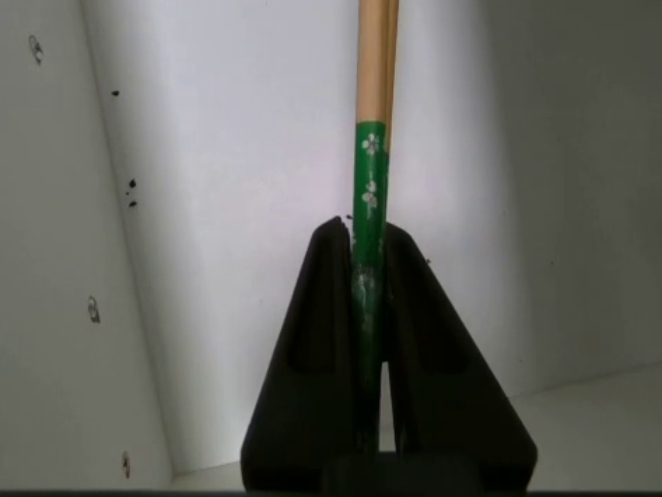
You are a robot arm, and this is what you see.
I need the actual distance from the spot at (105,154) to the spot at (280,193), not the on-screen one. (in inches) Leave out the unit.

3.4

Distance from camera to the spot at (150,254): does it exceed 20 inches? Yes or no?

no

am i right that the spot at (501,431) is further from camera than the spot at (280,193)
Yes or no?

no

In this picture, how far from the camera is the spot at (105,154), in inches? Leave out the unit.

8.5

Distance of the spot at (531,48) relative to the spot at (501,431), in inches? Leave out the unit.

8.6

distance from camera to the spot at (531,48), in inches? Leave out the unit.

9.1

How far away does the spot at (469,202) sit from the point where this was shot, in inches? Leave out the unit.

9.1

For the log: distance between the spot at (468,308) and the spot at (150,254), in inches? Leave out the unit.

6.4

